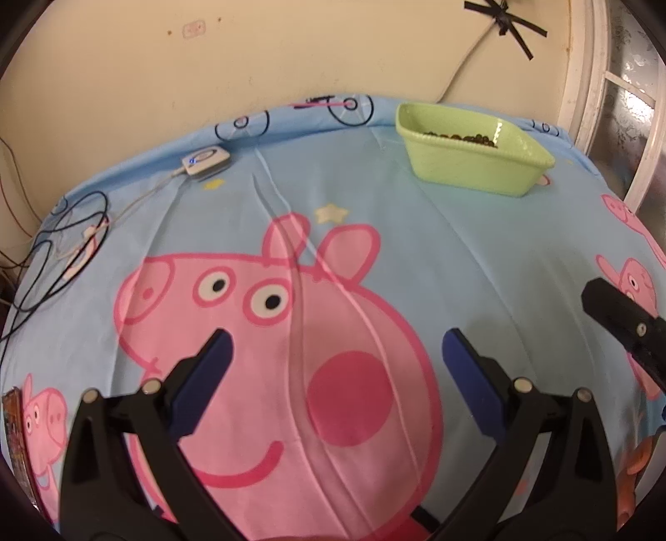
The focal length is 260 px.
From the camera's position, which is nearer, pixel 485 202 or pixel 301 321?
pixel 301 321

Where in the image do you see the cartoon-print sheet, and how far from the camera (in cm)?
[479, 258], 16.7 cm

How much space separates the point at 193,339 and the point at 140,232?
0.543 ft

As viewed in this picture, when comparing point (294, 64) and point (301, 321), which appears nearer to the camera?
point (301, 321)

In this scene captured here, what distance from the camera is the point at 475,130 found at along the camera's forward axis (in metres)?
0.295

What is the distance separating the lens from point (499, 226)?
19.0 cm

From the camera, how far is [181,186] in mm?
270

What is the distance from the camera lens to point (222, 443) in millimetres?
97

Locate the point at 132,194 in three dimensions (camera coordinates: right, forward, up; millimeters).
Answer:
(-298, 277, 102)

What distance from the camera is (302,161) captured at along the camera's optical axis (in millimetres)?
277

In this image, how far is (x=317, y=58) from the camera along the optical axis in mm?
284

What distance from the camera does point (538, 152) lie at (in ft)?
0.660

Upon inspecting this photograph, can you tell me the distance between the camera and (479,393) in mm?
68

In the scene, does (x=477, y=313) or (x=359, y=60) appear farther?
(x=359, y=60)

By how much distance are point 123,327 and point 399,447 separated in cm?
19.9

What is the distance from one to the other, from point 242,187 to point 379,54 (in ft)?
0.951

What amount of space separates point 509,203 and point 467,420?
21.2 centimetres

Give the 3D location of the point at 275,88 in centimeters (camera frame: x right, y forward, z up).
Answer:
(-8.9, 30.6, 25.9)

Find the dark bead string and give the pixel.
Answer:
[460, 137]
